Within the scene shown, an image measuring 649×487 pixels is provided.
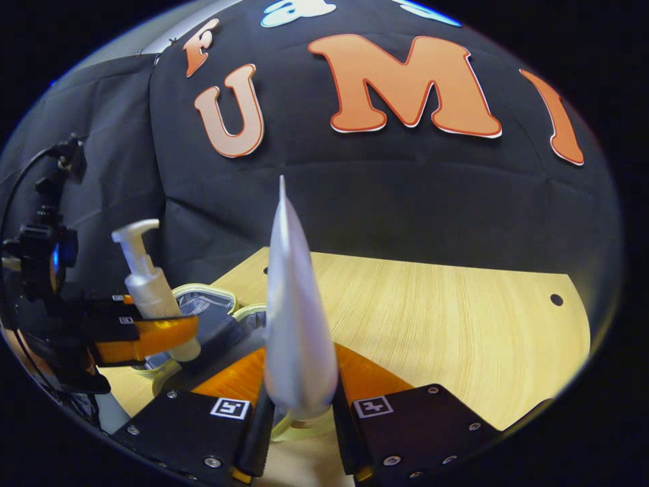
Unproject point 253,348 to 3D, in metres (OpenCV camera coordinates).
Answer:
(-0.130, 0.227, 0.359)

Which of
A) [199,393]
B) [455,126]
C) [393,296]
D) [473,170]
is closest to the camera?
[199,393]

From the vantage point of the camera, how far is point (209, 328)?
0.329 m

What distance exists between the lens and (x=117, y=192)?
1.814 feet

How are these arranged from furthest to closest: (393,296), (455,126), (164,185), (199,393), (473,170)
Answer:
(164,185) > (393,296) > (473,170) > (455,126) > (199,393)

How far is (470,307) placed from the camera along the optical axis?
397mm

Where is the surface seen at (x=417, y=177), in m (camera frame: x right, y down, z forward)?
(0.211, -0.166, 0.440)

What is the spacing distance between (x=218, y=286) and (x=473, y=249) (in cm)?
74.1

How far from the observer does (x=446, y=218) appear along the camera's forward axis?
18.47 inches

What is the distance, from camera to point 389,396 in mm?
67

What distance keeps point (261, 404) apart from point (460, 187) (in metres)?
0.524

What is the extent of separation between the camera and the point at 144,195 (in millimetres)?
682

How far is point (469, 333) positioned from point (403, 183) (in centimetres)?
39.2

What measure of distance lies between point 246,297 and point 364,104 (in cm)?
60.9

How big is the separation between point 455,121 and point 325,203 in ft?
1.334

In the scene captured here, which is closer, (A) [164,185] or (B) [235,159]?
(B) [235,159]

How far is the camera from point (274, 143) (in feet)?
1.689

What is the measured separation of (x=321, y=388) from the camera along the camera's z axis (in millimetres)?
80

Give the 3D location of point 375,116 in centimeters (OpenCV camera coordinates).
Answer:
(11.7, -30.4, 38.5)

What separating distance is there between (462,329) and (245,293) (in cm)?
54.5

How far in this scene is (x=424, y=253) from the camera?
0.555 meters

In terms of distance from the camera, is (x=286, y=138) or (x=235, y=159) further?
(x=235, y=159)

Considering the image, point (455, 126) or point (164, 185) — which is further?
point (164, 185)
